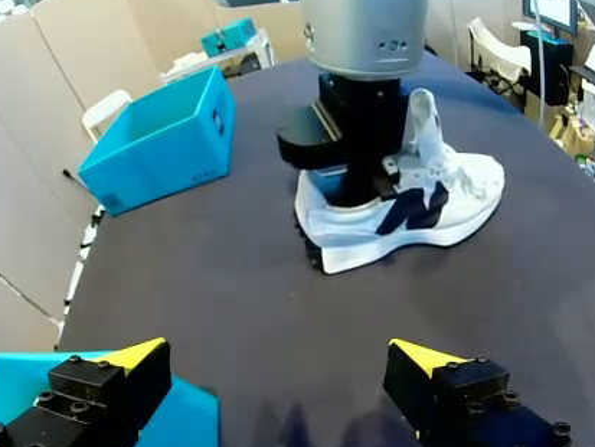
### how far away is the spot at (352, 165) from the camera in this shot
Roughly 29.8 centimetres.

### So how far away from us is the spot at (111, 191) in this picture?
Roughly 55.3 centimetres.

### Between the spot at (382, 276) and the spot at (424, 336), which is nearer the lens?
The spot at (424, 336).

